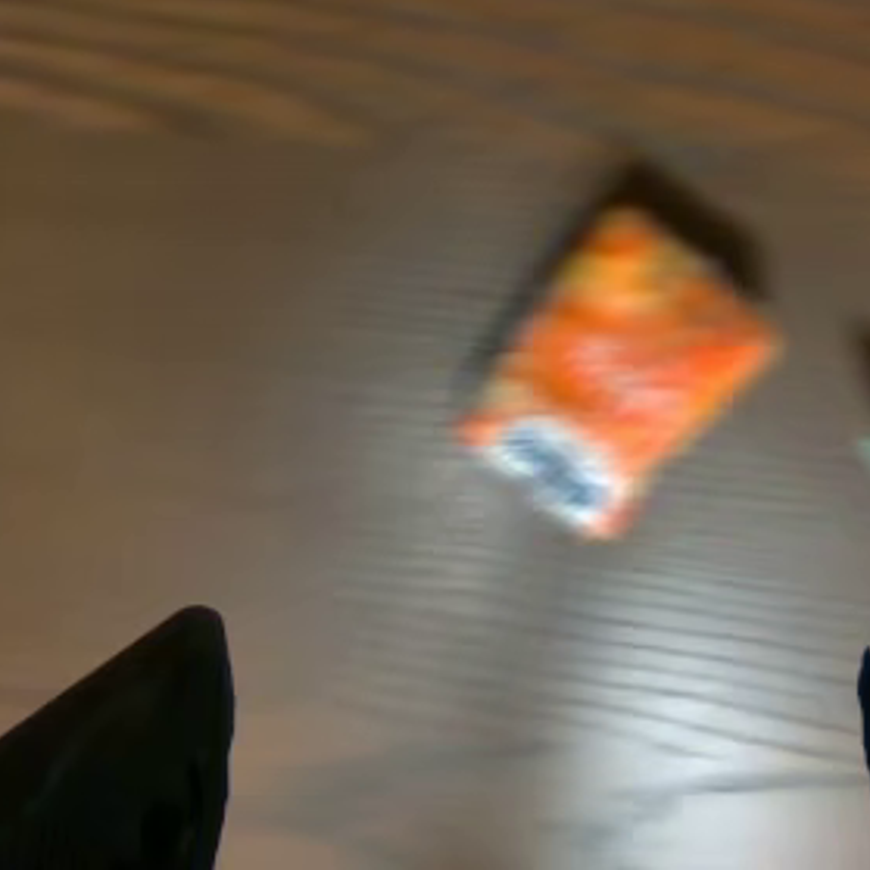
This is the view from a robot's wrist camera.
The camera is separated from the package at 640,350 by 24.9cm.
The package at 640,350 is roughly 4.9cm across.
Measured end to end, the package at 640,350 is approximately 7.2cm.
